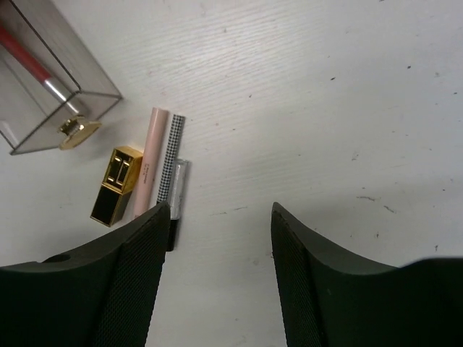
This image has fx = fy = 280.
Question: When handing tools across in bottom-to-top image order, which of the pink-red stick at (x=24, y=58) or the gold knob at (x=76, y=130) passes over last?
[A] the gold knob
[B] the pink-red stick
Answer: [B] the pink-red stick

Question: If you slide a card upward over the picture from the bottom, which of the pink-red stick at (x=24, y=58) or the gold knob at (x=76, y=130) disappears later?
[A] the pink-red stick
[B] the gold knob
Answer: [A] the pink-red stick

Question: Would the pink-red stick at (x=24, y=58) survive a crop that discards everything to the left of the gripper?
[A] no
[B] yes
Answer: [A] no

